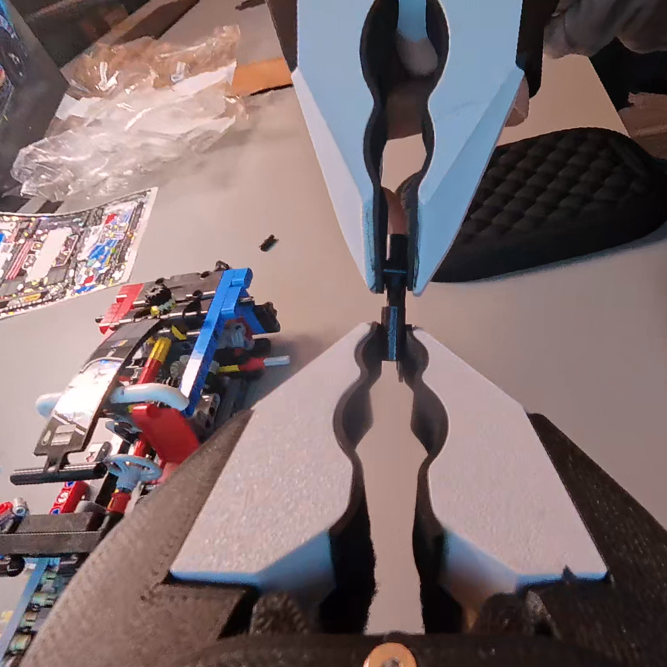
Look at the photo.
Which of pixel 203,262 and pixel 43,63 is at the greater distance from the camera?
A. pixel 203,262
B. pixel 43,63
B
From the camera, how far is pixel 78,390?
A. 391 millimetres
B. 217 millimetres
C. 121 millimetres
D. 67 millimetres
B
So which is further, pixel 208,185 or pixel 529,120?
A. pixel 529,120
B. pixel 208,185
B
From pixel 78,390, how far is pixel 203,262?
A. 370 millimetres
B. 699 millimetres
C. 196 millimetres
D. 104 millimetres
C
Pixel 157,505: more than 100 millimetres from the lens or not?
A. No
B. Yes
A
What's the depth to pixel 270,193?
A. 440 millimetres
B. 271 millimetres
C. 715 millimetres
A
